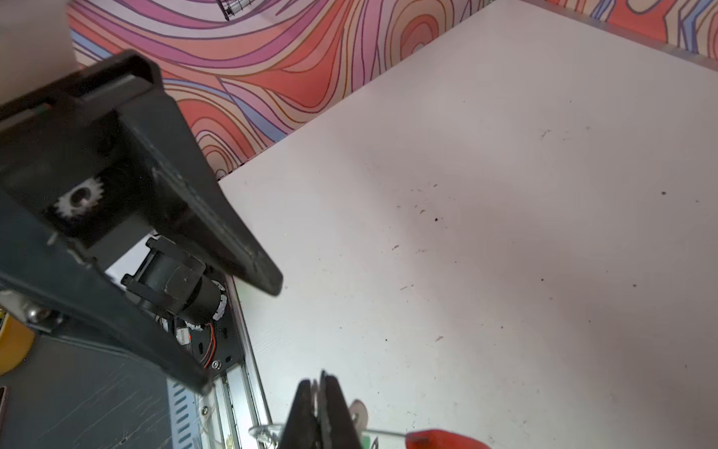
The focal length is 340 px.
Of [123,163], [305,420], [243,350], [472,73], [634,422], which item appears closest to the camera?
[305,420]

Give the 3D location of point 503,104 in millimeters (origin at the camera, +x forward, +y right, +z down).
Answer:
(568, 225, -182)

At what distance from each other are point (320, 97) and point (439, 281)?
0.470 m

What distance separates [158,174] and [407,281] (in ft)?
1.223

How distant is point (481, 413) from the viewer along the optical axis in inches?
14.49

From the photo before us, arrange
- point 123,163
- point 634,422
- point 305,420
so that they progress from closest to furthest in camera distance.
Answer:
point 305,420 < point 123,163 < point 634,422

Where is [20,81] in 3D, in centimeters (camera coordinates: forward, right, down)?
(9.0, -10.6, -4.2)

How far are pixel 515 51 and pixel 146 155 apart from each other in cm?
67.3

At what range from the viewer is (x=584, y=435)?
13.62 inches

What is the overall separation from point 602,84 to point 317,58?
47.2 centimetres

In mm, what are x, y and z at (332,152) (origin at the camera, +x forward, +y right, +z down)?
(608, -53, -124)

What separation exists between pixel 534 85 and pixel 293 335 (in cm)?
51.9

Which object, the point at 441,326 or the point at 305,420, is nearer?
the point at 305,420

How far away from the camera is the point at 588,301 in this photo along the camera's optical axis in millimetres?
399

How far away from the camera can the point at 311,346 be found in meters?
0.439

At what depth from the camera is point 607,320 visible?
387 millimetres

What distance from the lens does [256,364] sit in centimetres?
44.5

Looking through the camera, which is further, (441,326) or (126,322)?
(441,326)

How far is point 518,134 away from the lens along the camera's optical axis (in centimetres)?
53.1

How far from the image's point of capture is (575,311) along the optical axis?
397 millimetres

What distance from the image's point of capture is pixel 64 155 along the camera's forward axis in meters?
0.095

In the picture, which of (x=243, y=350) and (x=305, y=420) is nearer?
(x=305, y=420)

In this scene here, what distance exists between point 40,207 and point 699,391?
0.486m
